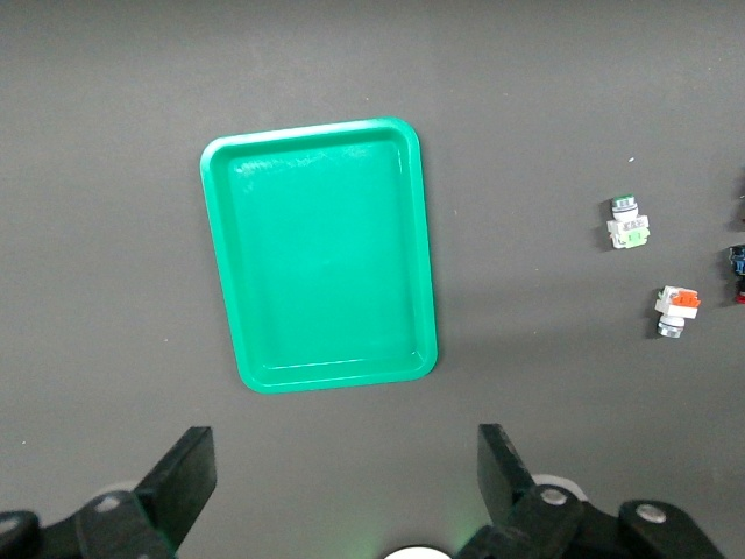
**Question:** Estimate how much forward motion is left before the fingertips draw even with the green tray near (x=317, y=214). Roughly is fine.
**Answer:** 0.43 metres.

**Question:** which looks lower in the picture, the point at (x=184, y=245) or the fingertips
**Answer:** The fingertips.

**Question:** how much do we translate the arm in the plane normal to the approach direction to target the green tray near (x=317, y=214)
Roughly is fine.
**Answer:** 0.07 metres to the left, then 0.11 metres up.

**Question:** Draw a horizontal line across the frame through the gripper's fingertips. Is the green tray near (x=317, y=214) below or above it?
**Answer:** Above.

